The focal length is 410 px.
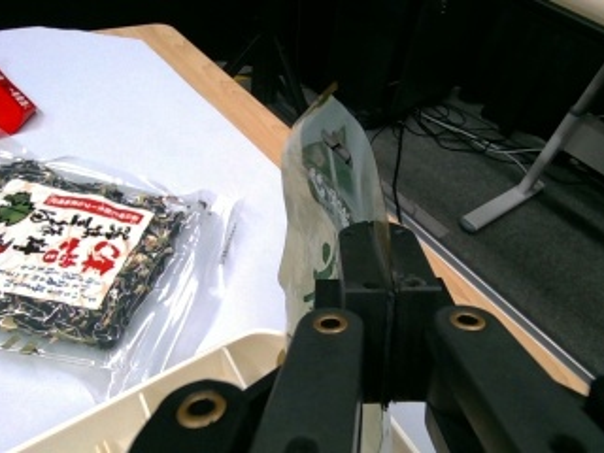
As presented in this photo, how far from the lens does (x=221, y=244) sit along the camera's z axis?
360 mm

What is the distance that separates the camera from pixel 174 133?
1.527 feet

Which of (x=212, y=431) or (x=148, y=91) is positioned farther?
(x=148, y=91)

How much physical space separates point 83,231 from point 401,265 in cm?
31.5

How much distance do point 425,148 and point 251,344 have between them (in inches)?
64.07

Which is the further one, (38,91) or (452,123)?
(452,123)

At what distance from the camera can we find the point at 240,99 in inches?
22.09

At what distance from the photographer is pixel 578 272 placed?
134.5cm

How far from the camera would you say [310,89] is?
1.739m

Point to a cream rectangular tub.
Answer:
(144, 402)

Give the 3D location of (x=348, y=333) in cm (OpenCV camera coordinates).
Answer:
(0.8, 1.8, 6.7)

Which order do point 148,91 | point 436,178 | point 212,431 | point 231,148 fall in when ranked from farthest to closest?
point 436,178, point 148,91, point 231,148, point 212,431

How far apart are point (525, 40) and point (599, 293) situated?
1099 mm

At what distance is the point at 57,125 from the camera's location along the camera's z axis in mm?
446

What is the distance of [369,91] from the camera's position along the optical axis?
1624 millimetres

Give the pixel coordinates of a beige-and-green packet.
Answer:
[327, 202]

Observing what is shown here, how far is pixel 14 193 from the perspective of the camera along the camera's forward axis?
35.4 cm

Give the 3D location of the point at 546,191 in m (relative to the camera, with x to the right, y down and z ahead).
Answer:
(1.027, -0.147, 1.634)

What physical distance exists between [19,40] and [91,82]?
129mm
